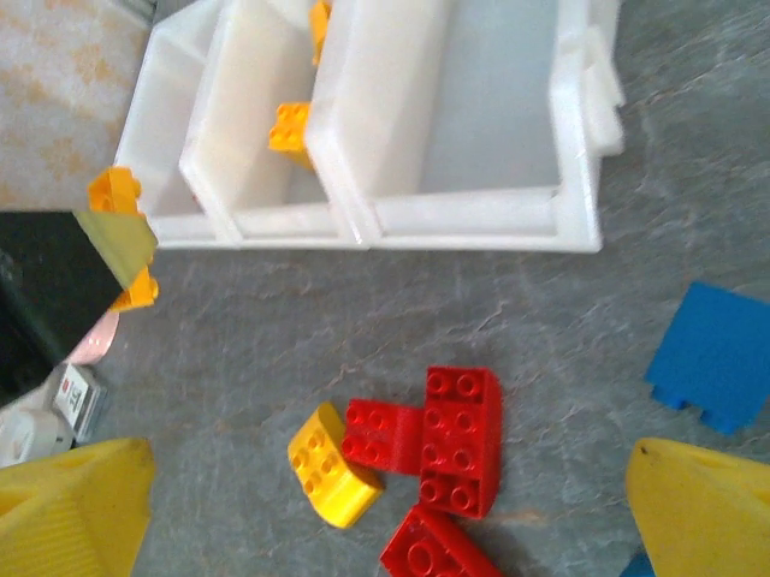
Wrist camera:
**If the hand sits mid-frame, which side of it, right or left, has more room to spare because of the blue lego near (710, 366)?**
Left

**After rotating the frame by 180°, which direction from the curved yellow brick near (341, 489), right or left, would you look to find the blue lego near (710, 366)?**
Left

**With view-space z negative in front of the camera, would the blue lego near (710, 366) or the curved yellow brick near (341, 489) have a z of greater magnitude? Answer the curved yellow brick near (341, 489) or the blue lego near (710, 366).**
The curved yellow brick

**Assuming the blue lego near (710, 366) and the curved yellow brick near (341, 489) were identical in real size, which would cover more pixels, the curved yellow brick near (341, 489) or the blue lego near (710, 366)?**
The blue lego

